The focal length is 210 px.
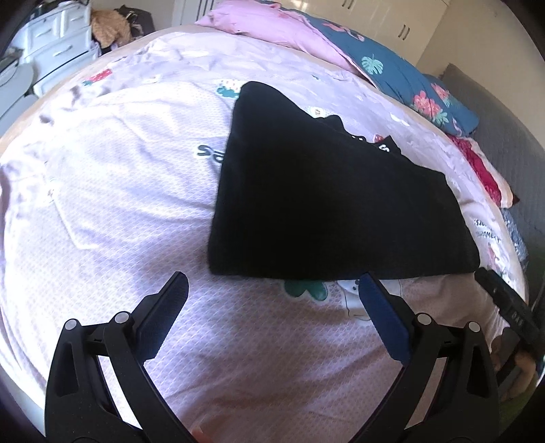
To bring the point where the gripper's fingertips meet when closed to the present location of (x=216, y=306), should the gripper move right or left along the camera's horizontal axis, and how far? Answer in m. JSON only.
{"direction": "left", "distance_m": 0.037}

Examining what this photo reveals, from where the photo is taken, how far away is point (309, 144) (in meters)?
0.22

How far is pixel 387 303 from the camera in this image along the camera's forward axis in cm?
7.6

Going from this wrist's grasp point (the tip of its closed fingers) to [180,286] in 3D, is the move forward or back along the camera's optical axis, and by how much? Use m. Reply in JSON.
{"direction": "back", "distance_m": 0.034}

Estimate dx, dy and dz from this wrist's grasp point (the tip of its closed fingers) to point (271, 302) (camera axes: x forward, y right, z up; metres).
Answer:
(0.010, 0.000, -0.026)

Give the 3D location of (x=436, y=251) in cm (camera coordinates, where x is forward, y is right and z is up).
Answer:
(21.2, 21.7, -4.6)

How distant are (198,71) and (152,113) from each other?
179 mm

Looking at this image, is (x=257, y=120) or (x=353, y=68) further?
(x=353, y=68)

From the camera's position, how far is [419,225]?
0.23 meters

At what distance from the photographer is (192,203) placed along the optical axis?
0.550 ft

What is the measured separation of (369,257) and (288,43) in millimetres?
1114

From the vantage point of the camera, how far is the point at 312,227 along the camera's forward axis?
17.0cm

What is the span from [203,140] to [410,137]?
539mm

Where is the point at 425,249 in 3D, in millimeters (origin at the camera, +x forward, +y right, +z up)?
(208, 191, -41)

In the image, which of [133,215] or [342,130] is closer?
[133,215]

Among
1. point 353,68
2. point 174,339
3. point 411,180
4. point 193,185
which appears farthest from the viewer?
point 353,68

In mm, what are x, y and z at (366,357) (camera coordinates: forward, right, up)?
(128, 76, -113)

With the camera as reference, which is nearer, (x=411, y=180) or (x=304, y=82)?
(x=411, y=180)

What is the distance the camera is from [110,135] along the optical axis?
17.8 centimetres

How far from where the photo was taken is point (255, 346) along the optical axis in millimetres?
119

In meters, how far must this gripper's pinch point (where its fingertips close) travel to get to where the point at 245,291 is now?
0.03

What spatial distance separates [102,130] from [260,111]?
0.20 meters

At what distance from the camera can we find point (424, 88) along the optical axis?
28.94 inches

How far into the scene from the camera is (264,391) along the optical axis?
0.10 metres

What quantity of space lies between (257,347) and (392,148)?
1.246 ft

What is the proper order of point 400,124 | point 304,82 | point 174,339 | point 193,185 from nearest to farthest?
1. point 174,339
2. point 193,185
3. point 304,82
4. point 400,124
